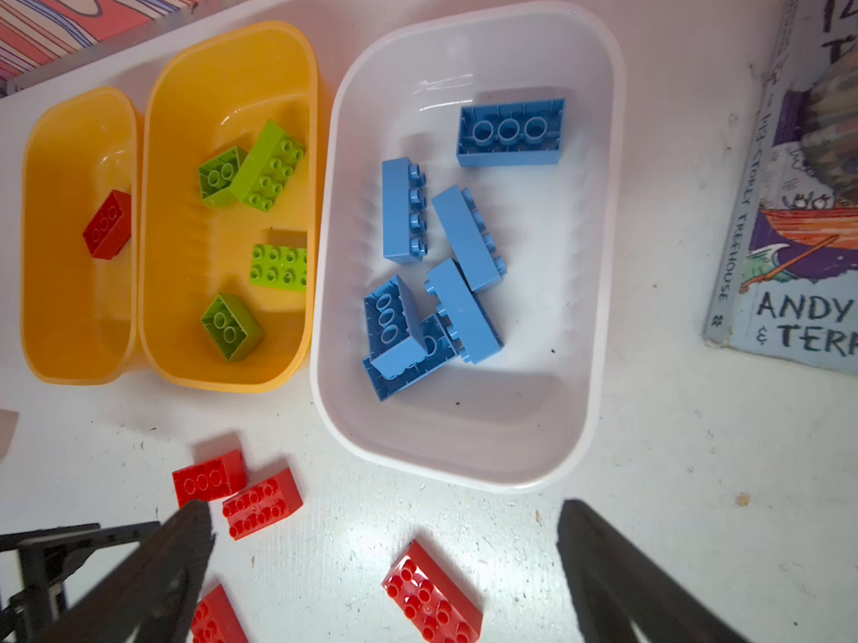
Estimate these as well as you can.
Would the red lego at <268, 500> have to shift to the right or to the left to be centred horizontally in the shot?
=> right
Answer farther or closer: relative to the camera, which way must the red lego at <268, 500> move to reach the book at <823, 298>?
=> closer
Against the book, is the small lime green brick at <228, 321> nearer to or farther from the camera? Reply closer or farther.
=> farther
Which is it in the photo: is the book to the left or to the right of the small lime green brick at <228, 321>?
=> right
